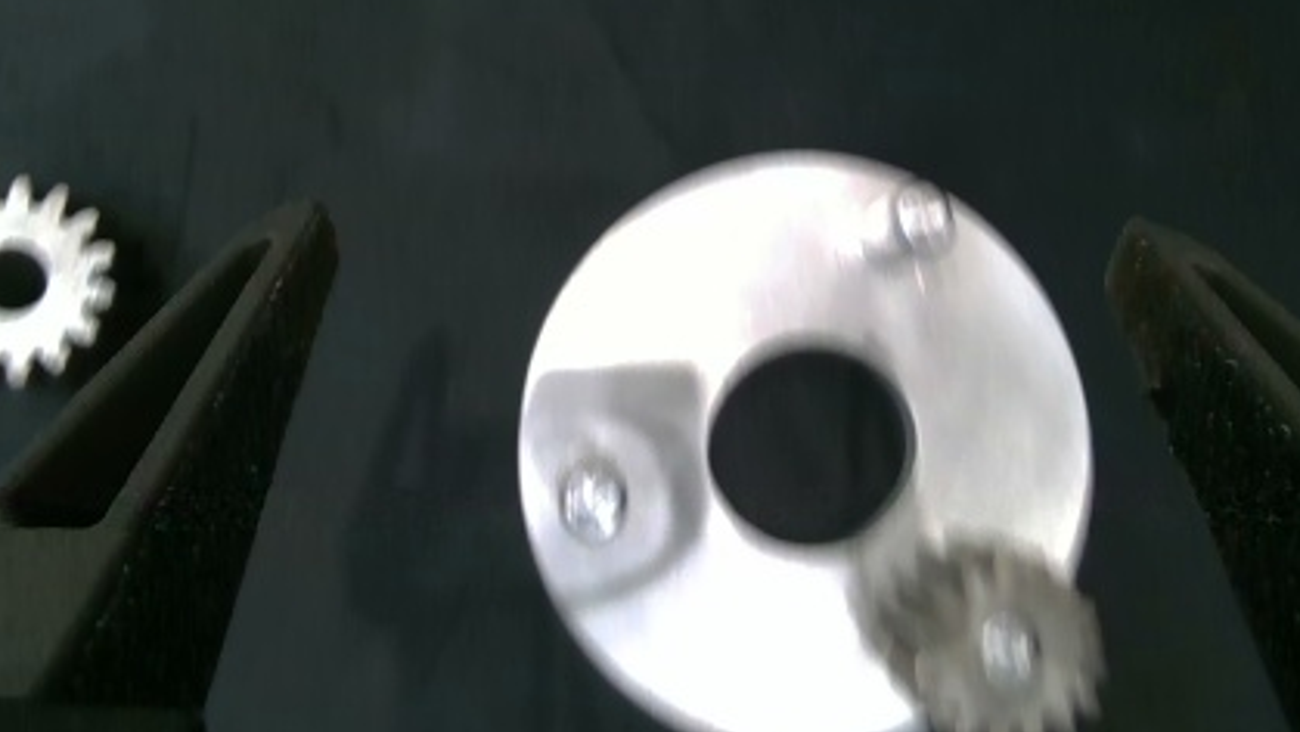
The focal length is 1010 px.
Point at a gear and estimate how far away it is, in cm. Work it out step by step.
Location: (7, 336)
Edge pixels: (7, 193), (7, 379)
Size in pixels = 379 − 193 = 186 px
Actual size ≈ 3.9 cm
Distance from the camera = focal length × actual size ÷ size in pixels = 1010 × 3.9 ÷ 186 = 21.2 cm
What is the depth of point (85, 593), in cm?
7.0
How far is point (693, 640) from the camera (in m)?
0.229
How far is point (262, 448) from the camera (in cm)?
10.2
